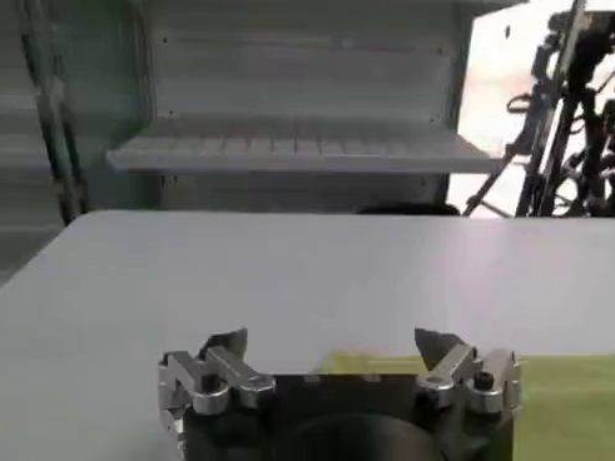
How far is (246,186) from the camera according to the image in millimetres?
1302

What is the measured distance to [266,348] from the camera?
28.0 centimetres

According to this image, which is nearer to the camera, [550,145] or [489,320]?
[489,320]

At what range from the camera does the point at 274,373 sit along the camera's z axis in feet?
0.85

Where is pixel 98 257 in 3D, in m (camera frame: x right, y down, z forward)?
(-0.192, 0.025, 0.379)

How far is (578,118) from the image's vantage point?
41.64 inches

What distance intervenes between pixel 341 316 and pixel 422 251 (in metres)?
0.14

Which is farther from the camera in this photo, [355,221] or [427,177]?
[427,177]

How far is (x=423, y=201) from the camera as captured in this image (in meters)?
1.37

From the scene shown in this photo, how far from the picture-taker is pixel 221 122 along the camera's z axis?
1.19 metres

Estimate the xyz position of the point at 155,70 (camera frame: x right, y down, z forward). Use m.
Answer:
(-0.430, -0.452, 1.175)

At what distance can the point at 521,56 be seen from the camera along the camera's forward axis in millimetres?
1270

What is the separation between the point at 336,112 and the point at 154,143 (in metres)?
0.55

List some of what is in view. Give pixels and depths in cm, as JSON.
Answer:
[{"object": "shirt", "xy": [609, 407], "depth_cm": 24.4}]

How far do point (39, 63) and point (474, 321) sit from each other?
815 mm

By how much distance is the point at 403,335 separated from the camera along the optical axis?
0.30 metres

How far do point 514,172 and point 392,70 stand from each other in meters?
0.50
